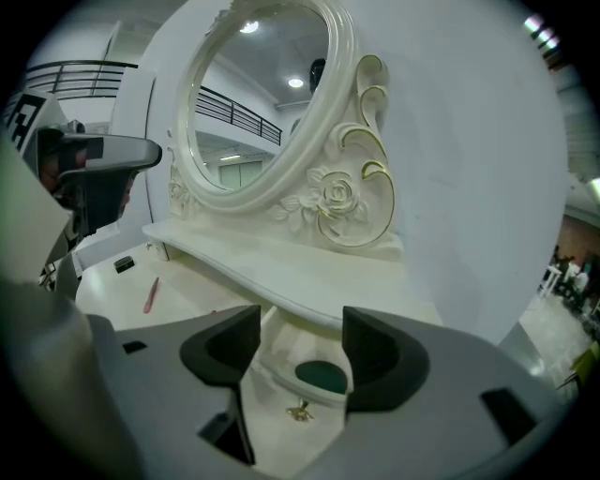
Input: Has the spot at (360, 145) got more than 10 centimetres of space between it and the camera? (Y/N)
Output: Y
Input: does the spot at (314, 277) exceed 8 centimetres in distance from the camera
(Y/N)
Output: Y
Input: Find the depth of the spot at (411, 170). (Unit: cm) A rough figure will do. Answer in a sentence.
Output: The spot at (411, 170) lies at roughly 16 centimetres from the camera.
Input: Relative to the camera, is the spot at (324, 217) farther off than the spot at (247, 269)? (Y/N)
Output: Y
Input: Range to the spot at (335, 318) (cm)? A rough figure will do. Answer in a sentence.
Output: The camera's distance to the spot at (335, 318) comes out to 12 centimetres.
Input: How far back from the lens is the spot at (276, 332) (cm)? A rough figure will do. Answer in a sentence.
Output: The z-distance from the camera to the spot at (276, 332) is 15 centimetres.
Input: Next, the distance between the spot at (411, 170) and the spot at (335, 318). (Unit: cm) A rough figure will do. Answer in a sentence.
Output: The Euclidean distance from the spot at (411, 170) to the spot at (335, 318) measures 22 centimetres.
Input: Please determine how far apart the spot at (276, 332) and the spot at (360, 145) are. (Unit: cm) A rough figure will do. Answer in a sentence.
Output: The spot at (276, 332) and the spot at (360, 145) are 27 centimetres apart.
